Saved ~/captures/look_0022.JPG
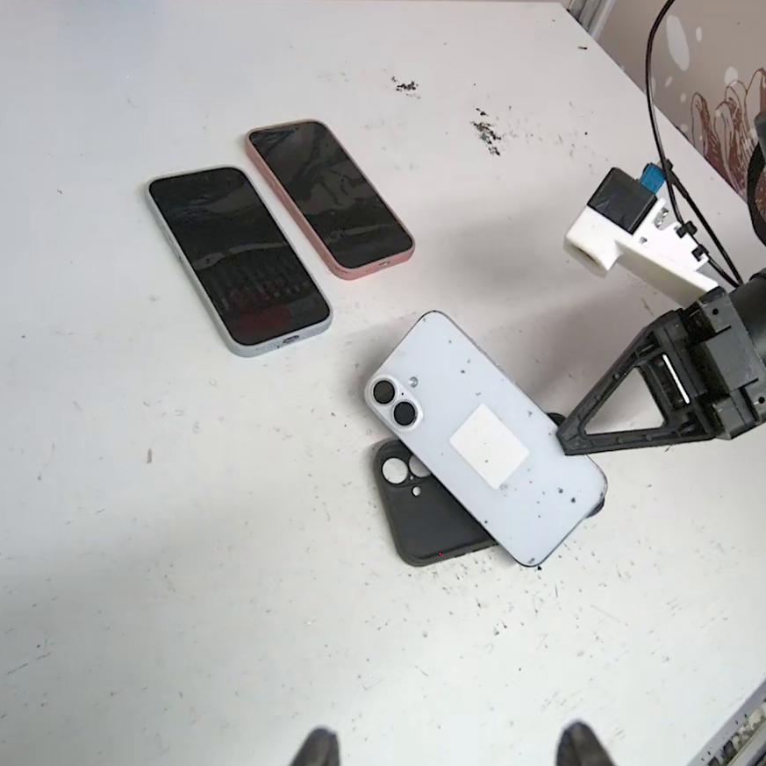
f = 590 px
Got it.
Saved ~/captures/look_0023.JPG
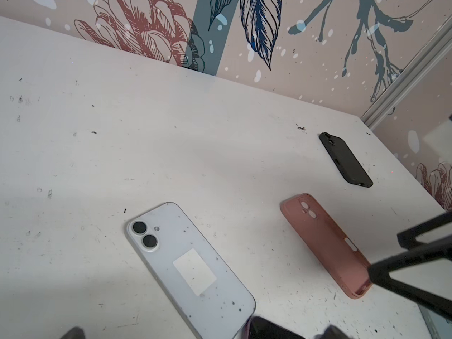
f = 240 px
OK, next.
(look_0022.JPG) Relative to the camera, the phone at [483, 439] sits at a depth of 36 cm.
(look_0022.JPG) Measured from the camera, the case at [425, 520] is 36 cm away.
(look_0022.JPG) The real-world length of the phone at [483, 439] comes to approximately 15 cm.
